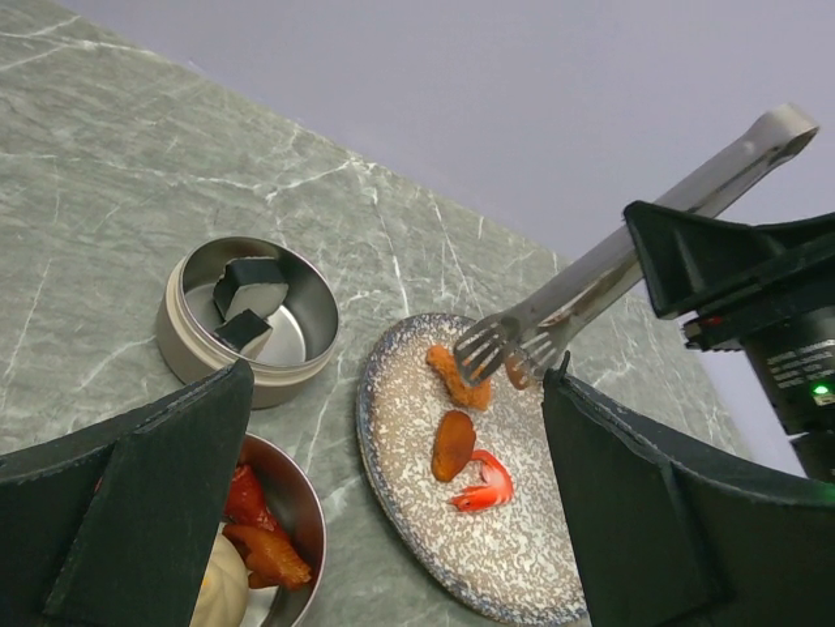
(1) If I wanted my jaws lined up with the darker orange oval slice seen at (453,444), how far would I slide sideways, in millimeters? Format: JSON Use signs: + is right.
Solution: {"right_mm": 34}
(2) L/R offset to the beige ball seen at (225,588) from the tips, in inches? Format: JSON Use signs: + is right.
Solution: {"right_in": -3}
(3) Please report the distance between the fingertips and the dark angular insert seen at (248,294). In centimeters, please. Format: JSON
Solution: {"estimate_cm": 23}
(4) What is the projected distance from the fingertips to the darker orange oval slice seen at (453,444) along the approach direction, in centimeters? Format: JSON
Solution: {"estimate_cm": 10}
